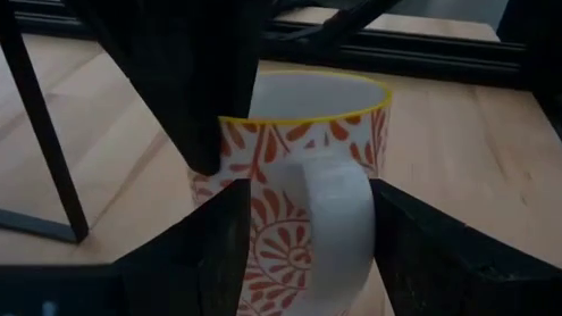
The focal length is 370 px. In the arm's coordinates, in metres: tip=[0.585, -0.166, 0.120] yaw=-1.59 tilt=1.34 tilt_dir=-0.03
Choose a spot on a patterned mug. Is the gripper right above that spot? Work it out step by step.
Patterned mug: pixel (307, 144)
Where the gripper would land: (314, 199)
Error right in the image ≈ -0.003 m
Error up in the image ≈ 0.011 m
Image right, in the arm's axes = (cos(yaw), sin(yaw)) = (cos(-1.59), sin(-1.59)) = (-0.019, -1.000)
Image up, in the arm's axes = (-sin(yaw), cos(yaw)) = (1.000, -0.019)
Move = error right × image right + error up × image up = -0.003 × (-0.019, -1.000) + 0.011 × (1.000, -0.019) = (0.011, 0.003) m
Goal = tip + move = (0.585, -0.166) + (0.011, 0.003) = (0.596, -0.163) m
Length of the move = √(0.011² + 0.003²) = 0.011 m
Lined up (within 0.02 m)? 0.011 < 0.02, so yes
